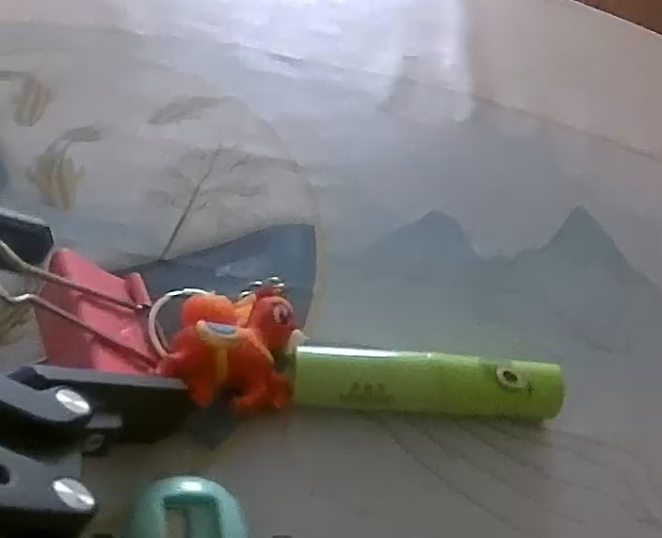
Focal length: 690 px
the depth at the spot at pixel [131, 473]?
0.171 m
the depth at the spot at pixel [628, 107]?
0.356 m
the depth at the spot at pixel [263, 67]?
0.314 m
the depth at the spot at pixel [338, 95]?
0.305 m
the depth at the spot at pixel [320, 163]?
0.270 m
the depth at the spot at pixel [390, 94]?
0.313 m
